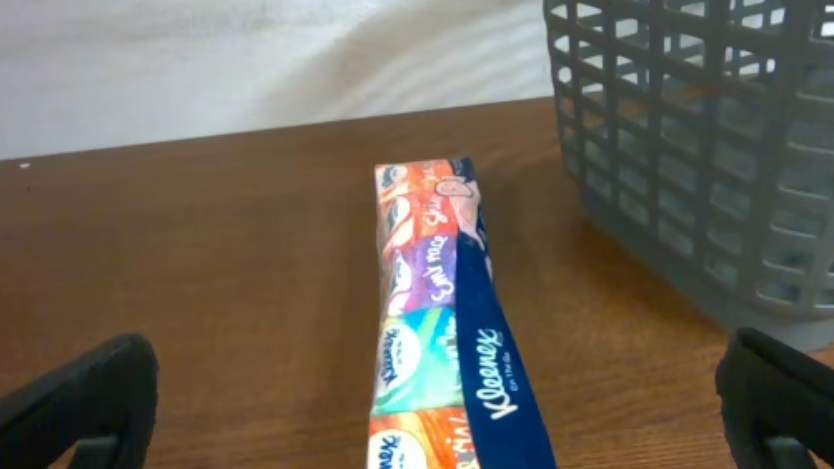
**Please say distance from gripper finger tip until the long Kleenex tissue pack located at column 453, row 408. Use a full sentence.**
The long Kleenex tissue pack located at column 453, row 408 is located 14.2cm from the end effector's fingertips.

